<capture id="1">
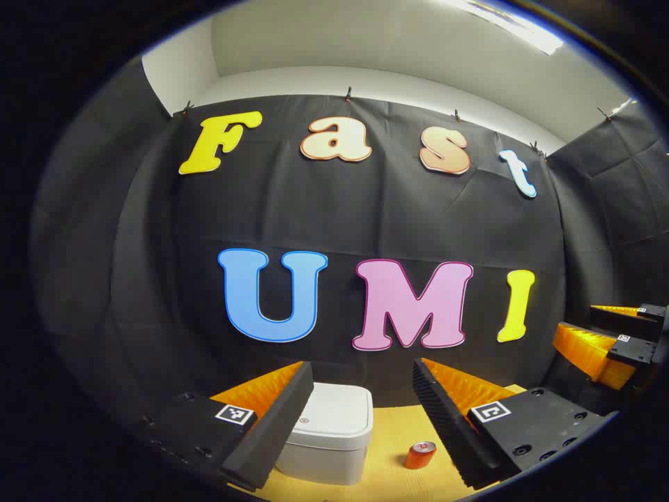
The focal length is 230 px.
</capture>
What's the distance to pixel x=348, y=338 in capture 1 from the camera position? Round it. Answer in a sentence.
Pixel x=348, y=338 in capture 1 sits about 24 inches away.
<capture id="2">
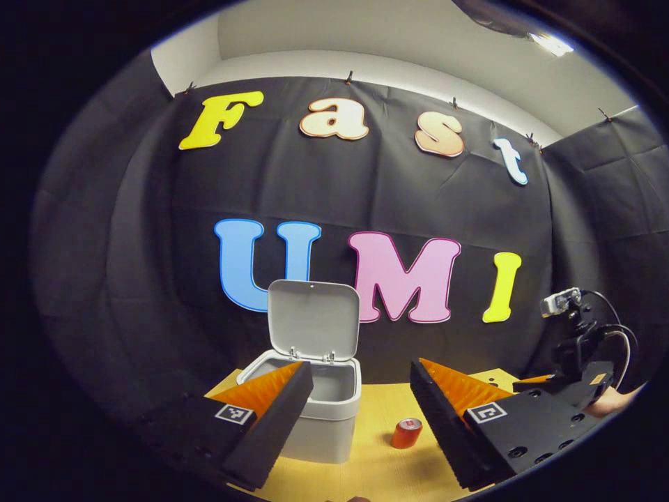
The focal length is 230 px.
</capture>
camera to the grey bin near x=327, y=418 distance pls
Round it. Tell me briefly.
Looks like 10 inches.
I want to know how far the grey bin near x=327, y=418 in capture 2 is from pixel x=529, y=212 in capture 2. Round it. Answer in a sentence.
The distance is about 39 inches.
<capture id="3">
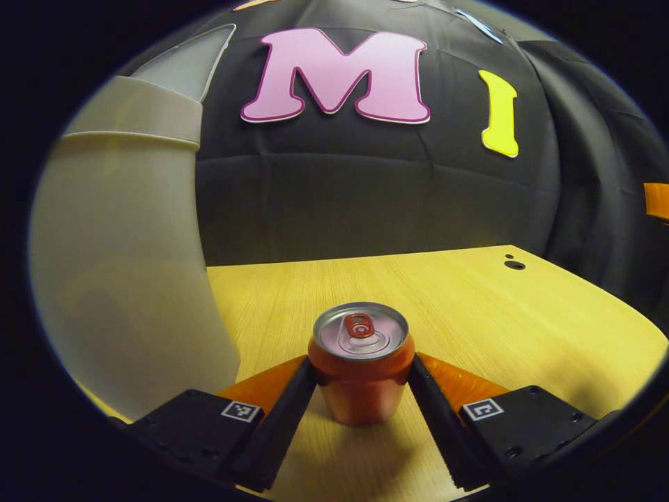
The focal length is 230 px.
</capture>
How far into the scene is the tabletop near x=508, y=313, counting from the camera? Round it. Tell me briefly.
10 inches or so.
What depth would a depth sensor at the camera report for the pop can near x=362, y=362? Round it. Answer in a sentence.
The depth is 4 inches.
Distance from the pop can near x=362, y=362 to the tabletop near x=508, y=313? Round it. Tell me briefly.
Looks like 12 inches.
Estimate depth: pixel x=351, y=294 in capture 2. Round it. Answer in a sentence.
Its depth is about 17 inches.
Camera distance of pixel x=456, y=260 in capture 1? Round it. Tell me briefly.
Roughly 23 inches.
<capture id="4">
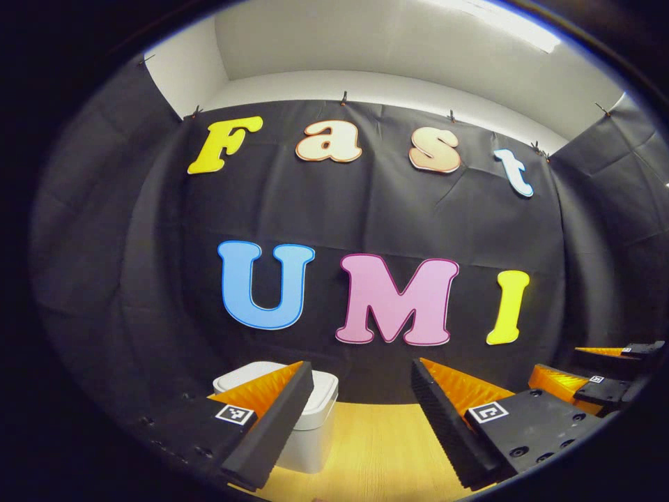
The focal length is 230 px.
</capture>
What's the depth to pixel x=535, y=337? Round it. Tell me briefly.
About 20 inches.
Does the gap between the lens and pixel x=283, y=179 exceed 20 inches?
Yes
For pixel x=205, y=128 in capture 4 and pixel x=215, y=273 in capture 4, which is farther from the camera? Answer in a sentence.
That's pixel x=205, y=128 in capture 4.
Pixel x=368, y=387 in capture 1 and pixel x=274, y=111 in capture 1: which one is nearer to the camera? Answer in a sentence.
That would be pixel x=368, y=387 in capture 1.
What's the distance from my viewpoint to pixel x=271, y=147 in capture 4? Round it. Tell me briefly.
29 inches, roughly.
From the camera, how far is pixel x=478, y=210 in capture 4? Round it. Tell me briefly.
Depth: 24 inches.
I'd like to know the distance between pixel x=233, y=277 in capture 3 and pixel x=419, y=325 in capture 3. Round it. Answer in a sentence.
I'd say 14 inches.
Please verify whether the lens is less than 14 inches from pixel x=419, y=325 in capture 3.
Yes
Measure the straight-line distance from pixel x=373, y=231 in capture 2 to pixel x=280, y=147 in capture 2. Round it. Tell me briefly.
17 inches or so.
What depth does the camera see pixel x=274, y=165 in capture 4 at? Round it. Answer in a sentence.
That's 29 inches.
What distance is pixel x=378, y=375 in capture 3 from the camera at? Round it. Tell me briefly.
4 inches or so.
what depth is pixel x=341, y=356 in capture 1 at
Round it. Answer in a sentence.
I'd estimate 23 inches.
